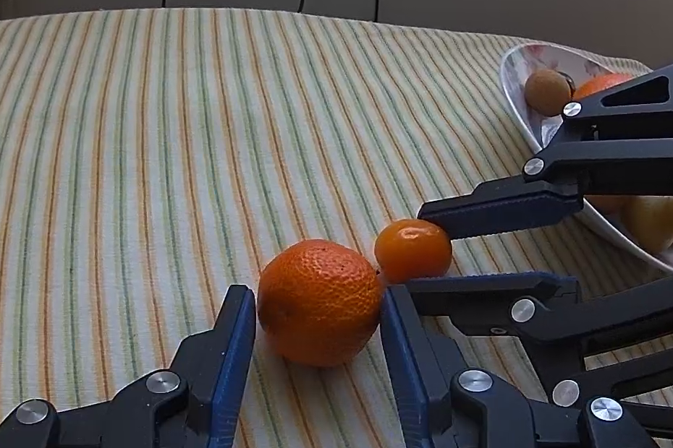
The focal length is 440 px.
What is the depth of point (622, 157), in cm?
11.0
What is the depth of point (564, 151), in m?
0.129
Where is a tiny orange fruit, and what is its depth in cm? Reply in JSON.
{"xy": [410, 249], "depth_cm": 14.4}
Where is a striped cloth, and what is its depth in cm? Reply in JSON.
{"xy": [40, 200], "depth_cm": 14.5}
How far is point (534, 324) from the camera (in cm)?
10.3
